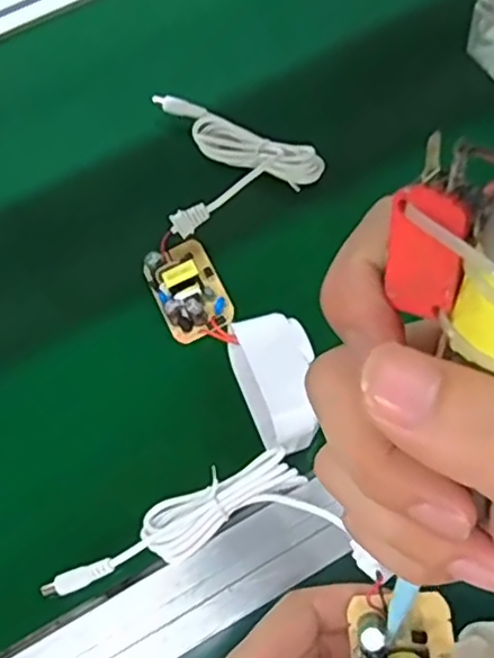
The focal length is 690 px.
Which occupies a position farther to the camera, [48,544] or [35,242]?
[35,242]

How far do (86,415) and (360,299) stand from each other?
0.395 m

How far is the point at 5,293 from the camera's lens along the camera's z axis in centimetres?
51.1

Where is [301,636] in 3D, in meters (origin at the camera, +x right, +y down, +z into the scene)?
(0.020, 0.112, 0.246)

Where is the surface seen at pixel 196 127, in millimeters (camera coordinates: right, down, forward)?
(-33, -130, 456)

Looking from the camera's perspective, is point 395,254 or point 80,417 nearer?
point 395,254

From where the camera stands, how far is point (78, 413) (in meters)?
0.515

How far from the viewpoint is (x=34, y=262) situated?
51.9 centimetres

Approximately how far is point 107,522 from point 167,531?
0.180 m

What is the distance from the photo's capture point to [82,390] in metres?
0.520

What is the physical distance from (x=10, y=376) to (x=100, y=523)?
126 mm

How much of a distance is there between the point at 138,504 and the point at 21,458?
0.091 m

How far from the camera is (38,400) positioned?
506 mm

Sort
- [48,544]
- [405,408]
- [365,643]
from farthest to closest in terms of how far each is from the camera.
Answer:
1. [48,544]
2. [365,643]
3. [405,408]

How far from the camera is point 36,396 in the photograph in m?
0.506

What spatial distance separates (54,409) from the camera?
50.9cm

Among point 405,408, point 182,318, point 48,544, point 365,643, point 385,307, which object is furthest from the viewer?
point 48,544

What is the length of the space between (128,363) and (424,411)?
1.372 ft

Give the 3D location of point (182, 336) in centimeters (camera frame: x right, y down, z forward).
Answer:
(-3.7, 0.5, 39.6)

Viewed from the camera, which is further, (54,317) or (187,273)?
(54,317)

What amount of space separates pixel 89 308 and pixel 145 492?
14.6 centimetres

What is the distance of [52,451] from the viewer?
0.498 meters

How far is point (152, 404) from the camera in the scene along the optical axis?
1.749 feet
